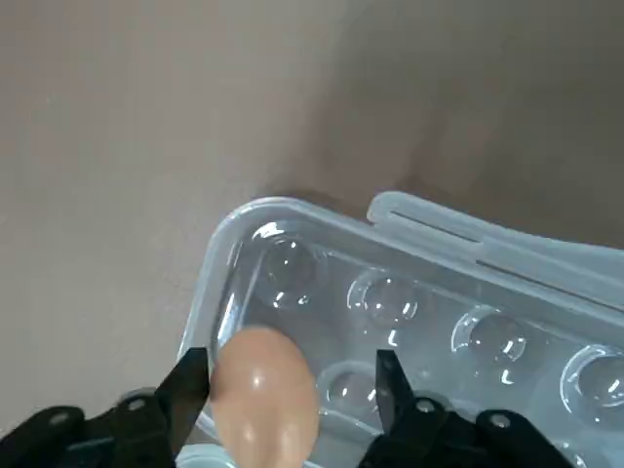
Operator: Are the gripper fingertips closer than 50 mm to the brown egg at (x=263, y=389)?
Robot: Yes
